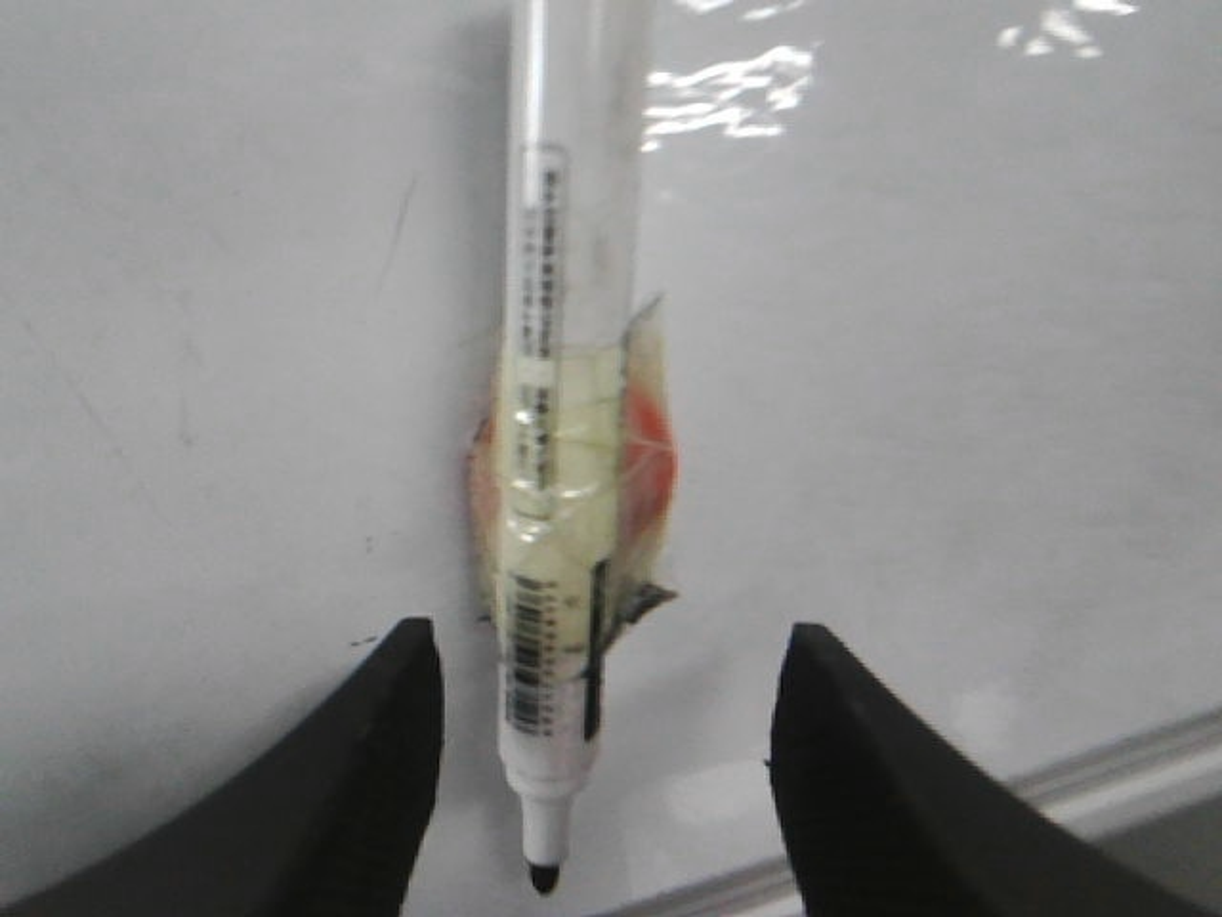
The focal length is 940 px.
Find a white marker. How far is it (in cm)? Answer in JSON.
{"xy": [579, 48], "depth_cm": 10.3}
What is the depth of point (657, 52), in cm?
12.6
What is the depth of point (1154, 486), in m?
0.165
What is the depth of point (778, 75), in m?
0.130
